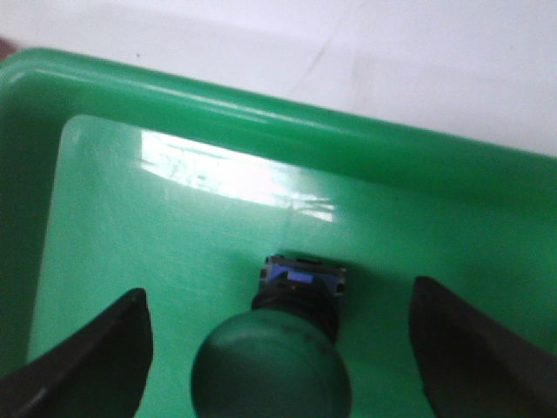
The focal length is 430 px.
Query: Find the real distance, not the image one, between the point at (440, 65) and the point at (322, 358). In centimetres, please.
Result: roughly 11.9 cm
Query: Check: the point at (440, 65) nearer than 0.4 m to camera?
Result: Yep.
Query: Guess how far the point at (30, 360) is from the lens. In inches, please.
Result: It's 7.7 in away.
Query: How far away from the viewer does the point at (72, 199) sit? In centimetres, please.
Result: It's roughly 18.9 cm from the lens.
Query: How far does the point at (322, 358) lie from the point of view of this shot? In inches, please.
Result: It's 3.9 in away.
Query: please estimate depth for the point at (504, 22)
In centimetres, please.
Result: 15.7 cm, roughly.
